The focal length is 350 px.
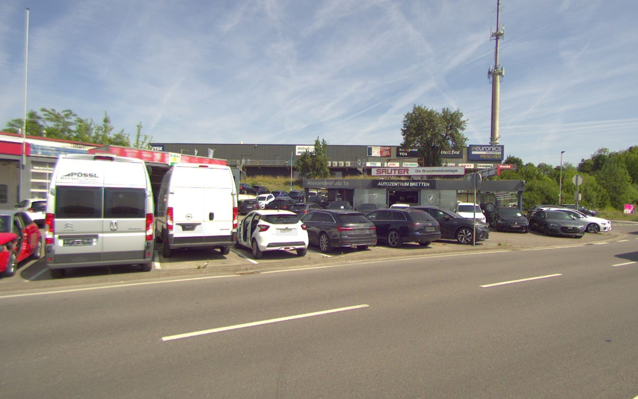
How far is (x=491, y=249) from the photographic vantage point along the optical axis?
1270cm

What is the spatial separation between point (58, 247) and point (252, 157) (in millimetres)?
68968

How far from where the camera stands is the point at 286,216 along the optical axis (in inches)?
449

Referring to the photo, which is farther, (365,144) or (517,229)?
(365,144)

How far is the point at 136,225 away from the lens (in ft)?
26.3

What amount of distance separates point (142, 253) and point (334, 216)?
6.02m

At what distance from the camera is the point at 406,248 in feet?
39.2

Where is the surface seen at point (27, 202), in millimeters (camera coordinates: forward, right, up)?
(18032, -14834, -146)

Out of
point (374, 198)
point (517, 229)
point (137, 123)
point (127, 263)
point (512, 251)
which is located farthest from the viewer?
point (137, 123)

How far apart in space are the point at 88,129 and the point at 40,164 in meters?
23.4

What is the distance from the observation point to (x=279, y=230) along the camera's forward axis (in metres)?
10.8

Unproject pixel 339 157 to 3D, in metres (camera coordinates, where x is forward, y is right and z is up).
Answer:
(75.31, 4.37, 8.80)

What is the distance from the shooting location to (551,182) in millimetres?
52071

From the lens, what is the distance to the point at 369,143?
74729 millimetres

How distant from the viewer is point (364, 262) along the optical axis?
9.56 meters

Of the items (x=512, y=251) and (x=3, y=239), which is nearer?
(x=3, y=239)

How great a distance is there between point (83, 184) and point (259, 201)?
1260 inches

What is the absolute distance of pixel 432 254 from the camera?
11177 mm

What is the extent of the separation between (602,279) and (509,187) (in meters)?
20.0

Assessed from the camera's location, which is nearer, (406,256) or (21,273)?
(21,273)

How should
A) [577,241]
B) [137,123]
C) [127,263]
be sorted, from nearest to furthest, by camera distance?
[127,263], [577,241], [137,123]

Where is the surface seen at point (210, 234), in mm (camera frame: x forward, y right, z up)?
(10404, -3232, -987)

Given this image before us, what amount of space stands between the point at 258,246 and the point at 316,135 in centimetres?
5585
